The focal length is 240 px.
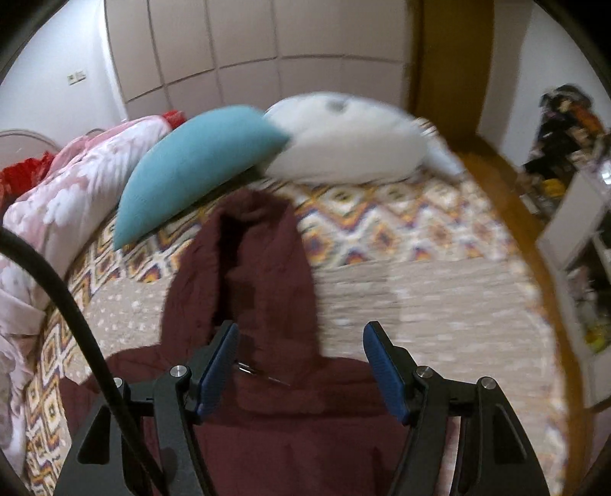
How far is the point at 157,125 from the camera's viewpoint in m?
0.642

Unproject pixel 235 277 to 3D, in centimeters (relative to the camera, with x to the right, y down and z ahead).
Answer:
(-8.7, 1.8, 29.7)

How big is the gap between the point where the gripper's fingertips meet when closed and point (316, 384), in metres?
0.140

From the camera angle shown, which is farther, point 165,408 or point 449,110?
point 449,110

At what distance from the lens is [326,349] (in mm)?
289

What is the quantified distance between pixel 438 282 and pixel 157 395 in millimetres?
388

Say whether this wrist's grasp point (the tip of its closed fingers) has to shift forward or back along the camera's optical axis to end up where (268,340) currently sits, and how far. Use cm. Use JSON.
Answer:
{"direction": "forward", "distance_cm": 11.4}

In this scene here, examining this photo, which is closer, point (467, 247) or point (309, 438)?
point (309, 438)

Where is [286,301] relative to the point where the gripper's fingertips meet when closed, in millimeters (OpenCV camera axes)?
(-20, 10, 150)

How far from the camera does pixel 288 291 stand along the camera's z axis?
28.9 cm

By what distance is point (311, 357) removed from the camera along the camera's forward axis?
0.820ft

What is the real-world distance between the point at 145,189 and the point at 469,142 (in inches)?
116.30

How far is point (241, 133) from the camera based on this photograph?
38.5 centimetres

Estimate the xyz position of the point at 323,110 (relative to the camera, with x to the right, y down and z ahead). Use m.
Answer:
(0.044, -0.318, 0.409)

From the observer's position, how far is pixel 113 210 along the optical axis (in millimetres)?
523

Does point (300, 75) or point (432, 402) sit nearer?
point (432, 402)

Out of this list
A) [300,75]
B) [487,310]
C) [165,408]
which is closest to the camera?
[165,408]

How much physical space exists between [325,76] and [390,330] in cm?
158.5

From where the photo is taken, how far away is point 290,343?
0.807 feet

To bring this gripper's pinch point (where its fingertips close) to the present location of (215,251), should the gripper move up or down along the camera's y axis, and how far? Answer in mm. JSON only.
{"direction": "up", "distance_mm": 52}

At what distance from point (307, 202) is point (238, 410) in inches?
15.72

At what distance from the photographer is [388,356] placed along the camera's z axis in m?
0.084

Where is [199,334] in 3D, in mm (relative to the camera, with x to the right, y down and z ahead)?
(-119, 82, 244)

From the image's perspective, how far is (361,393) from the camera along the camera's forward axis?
0.728ft

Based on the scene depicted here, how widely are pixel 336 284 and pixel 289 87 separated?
150.9 centimetres

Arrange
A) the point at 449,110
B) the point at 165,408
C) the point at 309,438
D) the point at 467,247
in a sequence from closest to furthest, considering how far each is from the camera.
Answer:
the point at 165,408 < the point at 309,438 < the point at 467,247 < the point at 449,110

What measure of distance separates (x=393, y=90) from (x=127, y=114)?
80.65 inches
